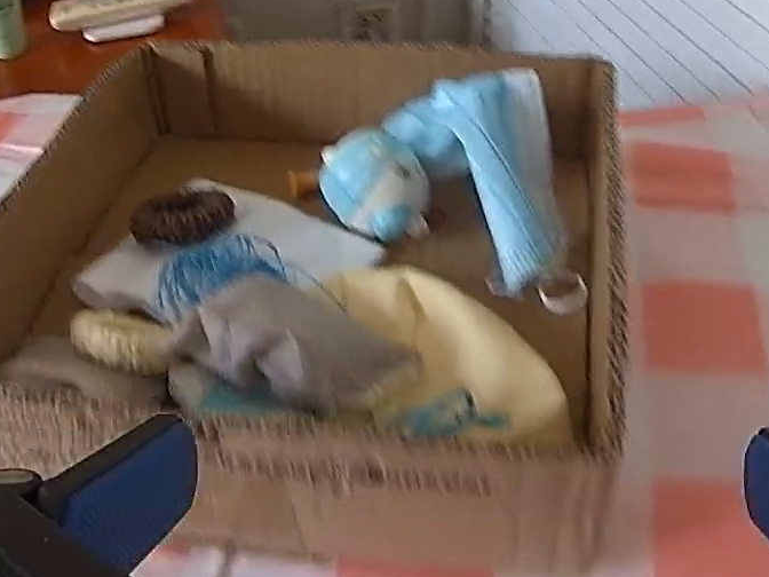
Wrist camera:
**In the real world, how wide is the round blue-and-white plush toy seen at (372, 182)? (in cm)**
About 5.1 centimetres.

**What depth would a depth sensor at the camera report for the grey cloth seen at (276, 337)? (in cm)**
About 30.1 centimetres.

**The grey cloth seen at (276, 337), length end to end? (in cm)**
About 7.9 centimetres.

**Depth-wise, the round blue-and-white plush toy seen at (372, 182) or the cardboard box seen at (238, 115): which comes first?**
The round blue-and-white plush toy.

